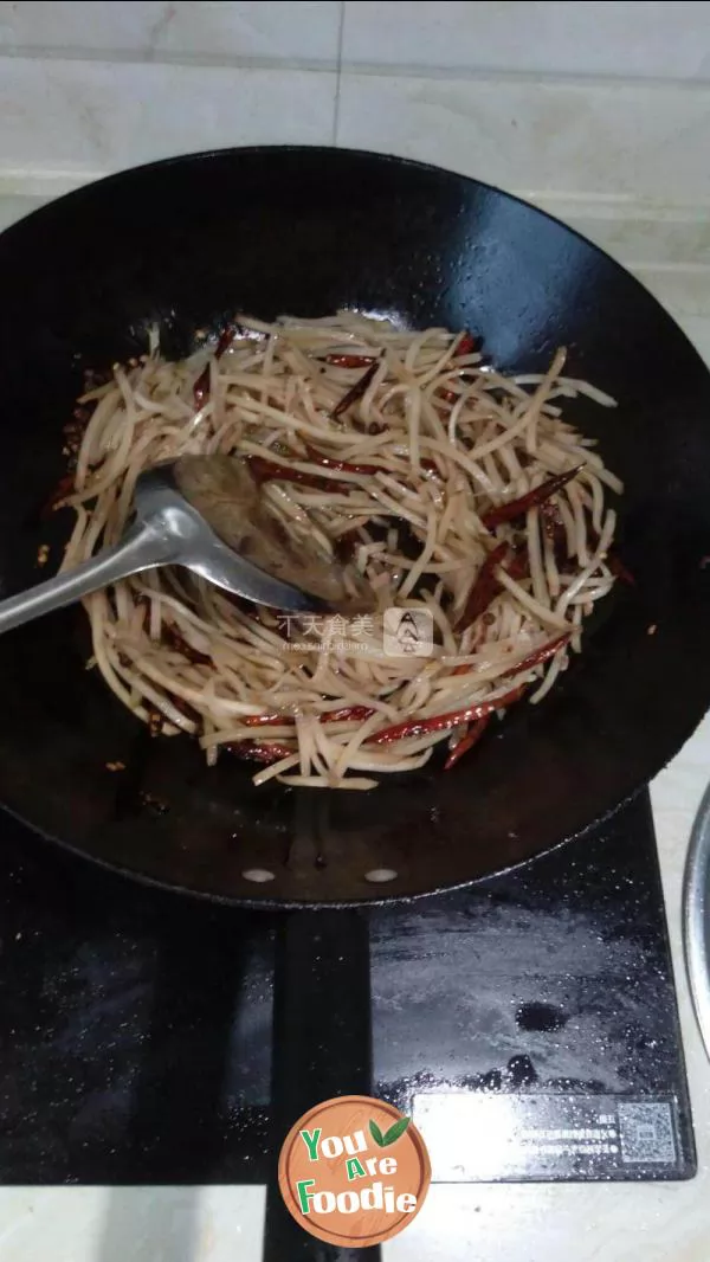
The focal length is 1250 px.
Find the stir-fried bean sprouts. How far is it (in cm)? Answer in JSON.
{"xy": [369, 501], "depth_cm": 52.4}
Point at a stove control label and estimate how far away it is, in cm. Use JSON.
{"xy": [549, 1137], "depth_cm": 45.7}
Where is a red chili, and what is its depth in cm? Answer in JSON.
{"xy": [443, 720], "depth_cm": 48.6}
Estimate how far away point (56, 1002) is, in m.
0.465
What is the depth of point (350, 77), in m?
0.572
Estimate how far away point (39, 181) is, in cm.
62.4
